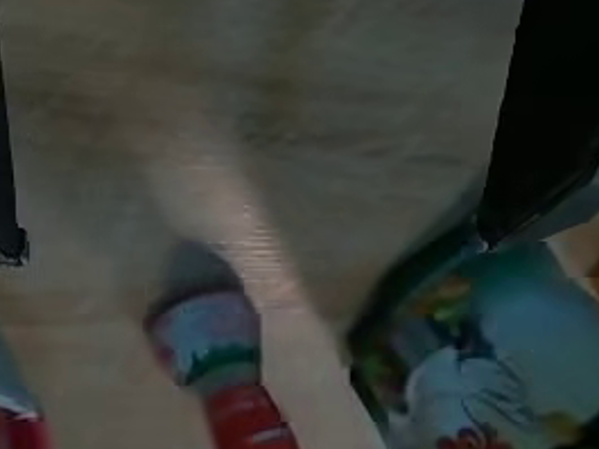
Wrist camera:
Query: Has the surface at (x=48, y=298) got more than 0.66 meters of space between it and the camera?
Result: no
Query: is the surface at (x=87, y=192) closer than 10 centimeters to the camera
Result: no
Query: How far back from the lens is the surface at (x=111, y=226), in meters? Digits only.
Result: 0.285
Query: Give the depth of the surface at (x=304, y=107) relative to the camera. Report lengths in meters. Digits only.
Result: 0.282
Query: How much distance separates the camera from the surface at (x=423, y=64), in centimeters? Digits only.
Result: 29.1
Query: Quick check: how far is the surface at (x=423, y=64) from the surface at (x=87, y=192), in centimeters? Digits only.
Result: 10.9
